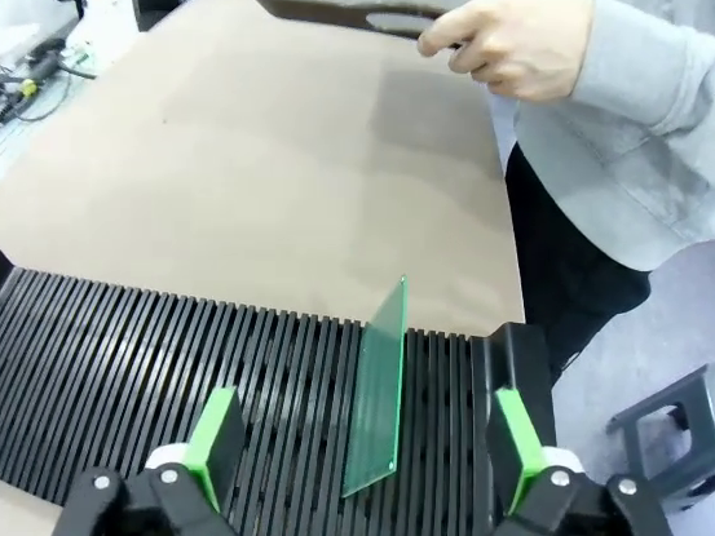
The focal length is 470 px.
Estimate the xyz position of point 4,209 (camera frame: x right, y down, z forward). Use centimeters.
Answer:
(-39.8, -6.7, 41.1)

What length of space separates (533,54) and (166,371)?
12.75 inches

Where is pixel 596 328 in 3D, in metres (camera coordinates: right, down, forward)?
(0.335, 0.084, 0.585)

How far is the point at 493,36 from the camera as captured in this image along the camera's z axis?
26.1 cm

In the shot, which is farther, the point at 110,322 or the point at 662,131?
the point at 110,322

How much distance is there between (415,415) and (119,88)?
0.602 metres

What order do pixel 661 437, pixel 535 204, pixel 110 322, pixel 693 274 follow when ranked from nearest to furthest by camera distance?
pixel 110 322
pixel 535 204
pixel 661 437
pixel 693 274

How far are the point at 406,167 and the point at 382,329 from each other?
25.7cm

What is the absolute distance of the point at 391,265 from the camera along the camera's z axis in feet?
1.318

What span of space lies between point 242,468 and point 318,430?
54 millimetres

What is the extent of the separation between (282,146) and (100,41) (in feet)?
2.324

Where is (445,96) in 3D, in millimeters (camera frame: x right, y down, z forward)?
(123, -242, 612)

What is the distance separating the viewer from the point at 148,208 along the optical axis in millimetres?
423

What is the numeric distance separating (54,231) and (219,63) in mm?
373

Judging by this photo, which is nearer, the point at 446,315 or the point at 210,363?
the point at 210,363

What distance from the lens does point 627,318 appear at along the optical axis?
148.5cm

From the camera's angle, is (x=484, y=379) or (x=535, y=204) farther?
(x=535, y=204)

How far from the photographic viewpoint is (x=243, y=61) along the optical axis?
638 millimetres

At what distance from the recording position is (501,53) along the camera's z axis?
0.266 meters

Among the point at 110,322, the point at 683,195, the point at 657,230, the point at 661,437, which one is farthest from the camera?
the point at 661,437

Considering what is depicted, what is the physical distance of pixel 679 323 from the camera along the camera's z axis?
148.6 centimetres

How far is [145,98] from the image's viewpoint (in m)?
0.562

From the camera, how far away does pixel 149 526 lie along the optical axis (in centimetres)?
8.5
